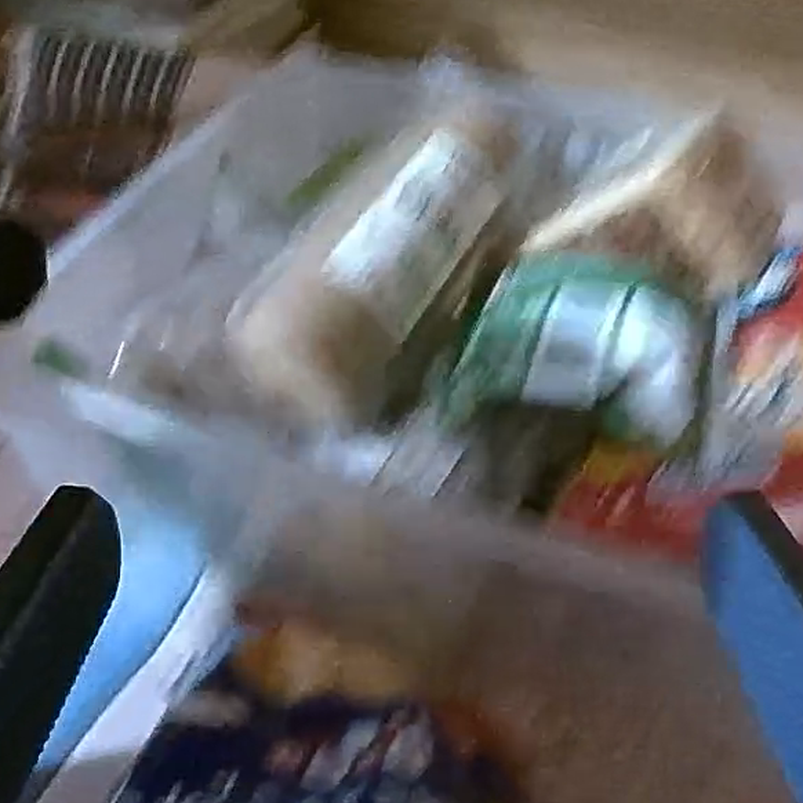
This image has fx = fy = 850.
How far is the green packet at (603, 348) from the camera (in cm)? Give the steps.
Actual size ≈ 5.2 cm
Opposite edges: (469, 332), (709, 362)
Size in pixels = √((709 − 469)² + (362 − 332)²) = 242 px
Depth = focal length × actual size / size in pixels = 850 × 5.2 / 242 = 18.3 cm
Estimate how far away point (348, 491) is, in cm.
14.6
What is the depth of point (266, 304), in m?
0.183
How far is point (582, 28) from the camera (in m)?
0.329
